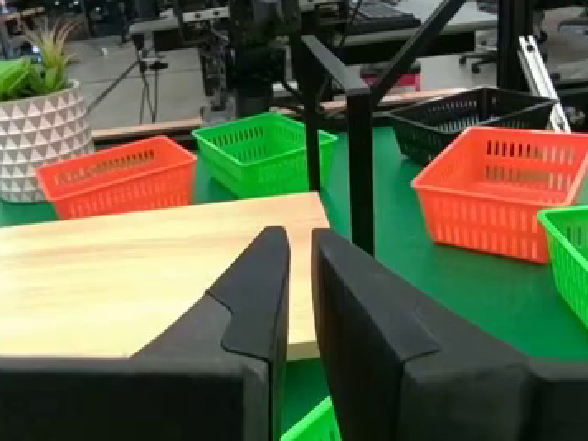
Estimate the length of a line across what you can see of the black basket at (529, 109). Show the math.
Actual size ~ 16.7 cm
Edges: (397, 141), (540, 97)
Size in pixels = sqrt((540 - 397)**2 + (141 - 97)**2) = 150 px
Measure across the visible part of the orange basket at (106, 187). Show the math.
Actual size ~ 16.9 cm
Edges: (41, 186), (194, 168)
Size in pixels = sqrt((194 - 41)**2 + (186 - 168)**2) = 154 px
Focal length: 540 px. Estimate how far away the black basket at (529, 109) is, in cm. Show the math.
Distance = focal length * actual size / size in pixels = 540 * 16.7 / 150 = 60.1 cm
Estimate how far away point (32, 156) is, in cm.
62.2
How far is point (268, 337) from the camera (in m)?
0.065
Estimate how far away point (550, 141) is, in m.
0.494
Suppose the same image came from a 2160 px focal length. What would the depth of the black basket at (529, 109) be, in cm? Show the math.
Distance = focal length * actual size / size in pixels = 2160 * 16.7 / 150 = 240.5 cm
